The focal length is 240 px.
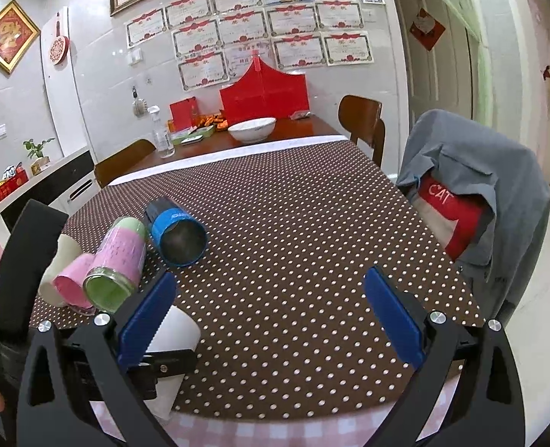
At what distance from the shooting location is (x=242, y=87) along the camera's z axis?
0.964 metres

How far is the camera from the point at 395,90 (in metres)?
1.118

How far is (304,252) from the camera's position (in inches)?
11.02

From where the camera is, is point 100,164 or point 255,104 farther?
point 255,104

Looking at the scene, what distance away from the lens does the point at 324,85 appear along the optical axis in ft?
3.705

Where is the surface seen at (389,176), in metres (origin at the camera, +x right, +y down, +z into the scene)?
(0.779, -0.306, 1.449)

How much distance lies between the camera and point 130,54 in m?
0.955

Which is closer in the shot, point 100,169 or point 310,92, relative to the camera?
point 100,169

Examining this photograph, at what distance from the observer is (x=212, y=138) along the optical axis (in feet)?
3.127

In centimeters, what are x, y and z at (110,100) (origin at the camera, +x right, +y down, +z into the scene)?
(-107.9, -77.7, 110.4)

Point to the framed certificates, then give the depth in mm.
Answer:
(245, 33), 955 mm

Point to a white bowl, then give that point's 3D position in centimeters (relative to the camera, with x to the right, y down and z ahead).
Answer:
[252, 129], at (-7.2, -29.6, 70.8)

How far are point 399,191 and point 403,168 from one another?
360mm

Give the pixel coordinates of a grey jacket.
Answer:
(497, 173)

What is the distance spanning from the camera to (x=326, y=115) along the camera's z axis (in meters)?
1.226

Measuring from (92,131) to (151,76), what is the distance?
0.624 m

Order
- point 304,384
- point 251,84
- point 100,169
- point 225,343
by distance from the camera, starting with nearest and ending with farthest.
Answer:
point 304,384, point 225,343, point 100,169, point 251,84

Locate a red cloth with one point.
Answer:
[455, 212]

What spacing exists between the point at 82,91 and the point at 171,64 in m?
0.750

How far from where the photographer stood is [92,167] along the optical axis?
4.249ft

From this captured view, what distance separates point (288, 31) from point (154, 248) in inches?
49.42
